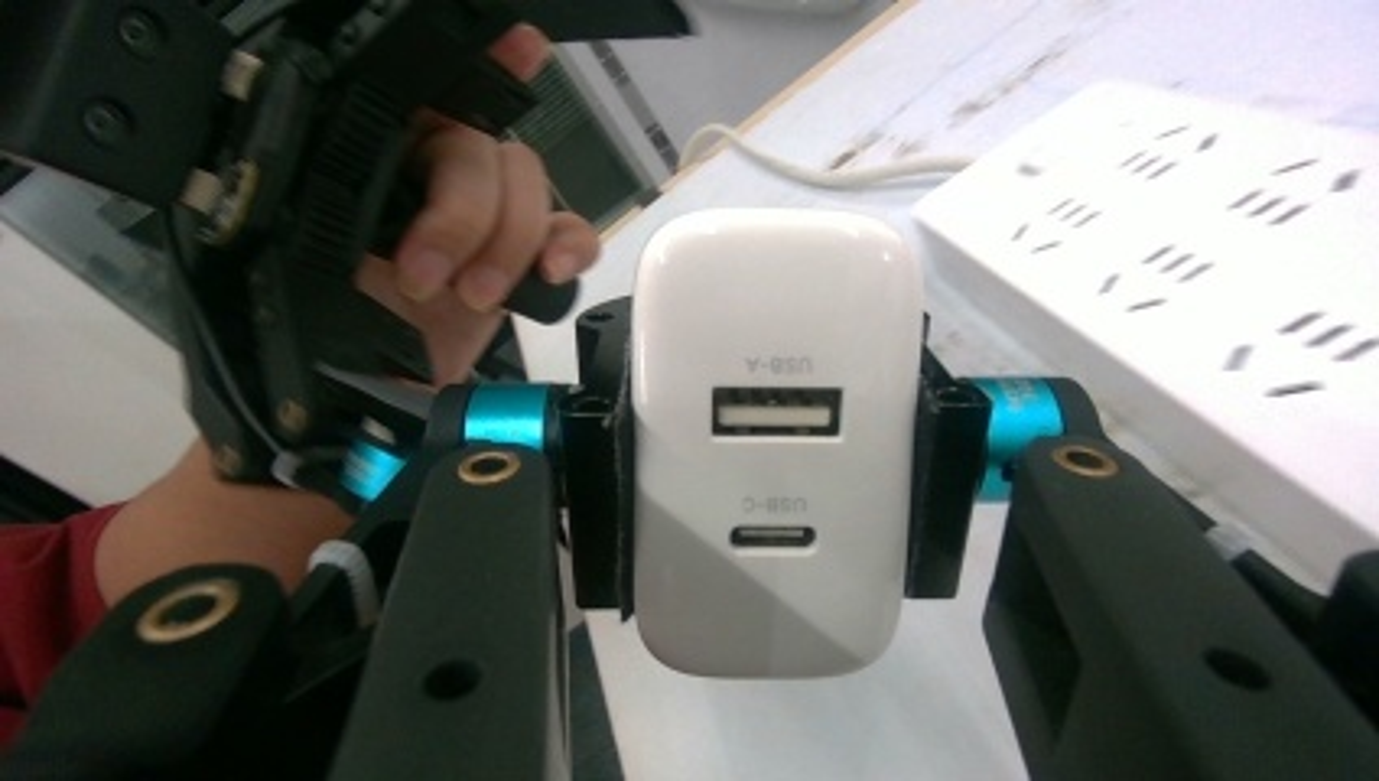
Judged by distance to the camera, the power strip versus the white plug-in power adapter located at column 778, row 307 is farther.
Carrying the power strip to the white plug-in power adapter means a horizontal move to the left in the frame.
